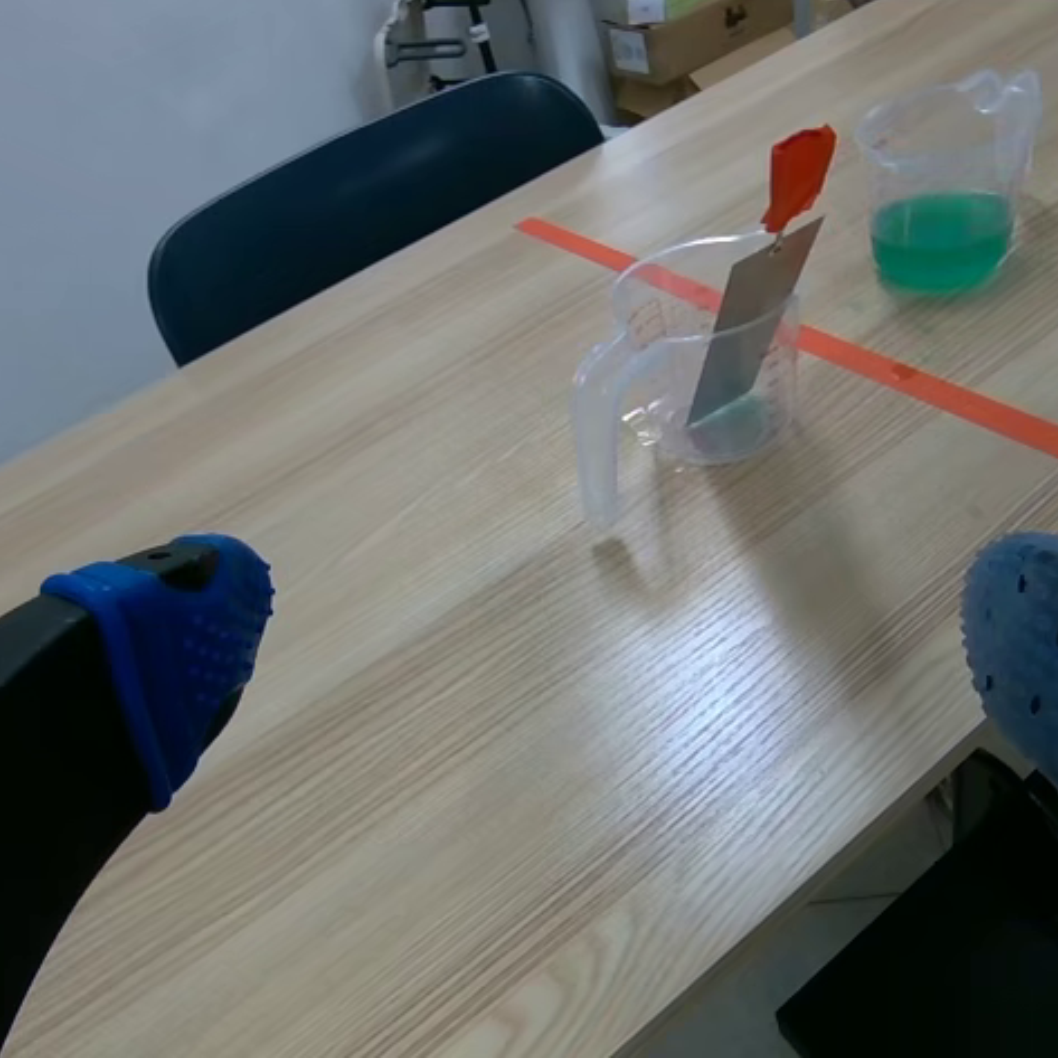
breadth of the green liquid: 3 inches
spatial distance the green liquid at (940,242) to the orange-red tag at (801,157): 9 inches
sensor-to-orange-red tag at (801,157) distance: 12 inches
